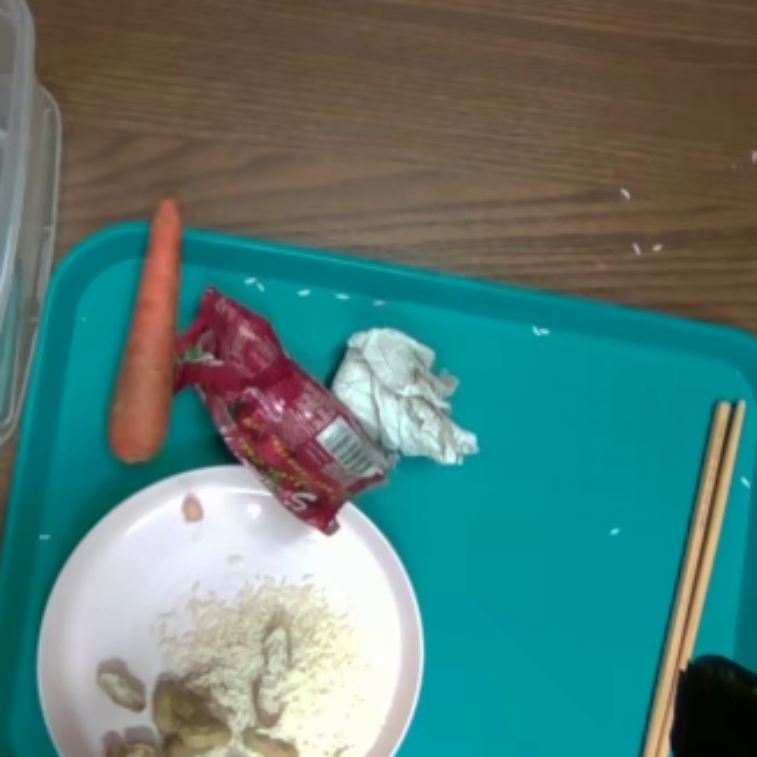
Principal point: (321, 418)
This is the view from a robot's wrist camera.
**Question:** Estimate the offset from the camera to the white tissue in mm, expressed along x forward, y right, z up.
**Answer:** 364, 36, 13

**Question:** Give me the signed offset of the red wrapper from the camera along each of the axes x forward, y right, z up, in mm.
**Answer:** 373, -12, -9

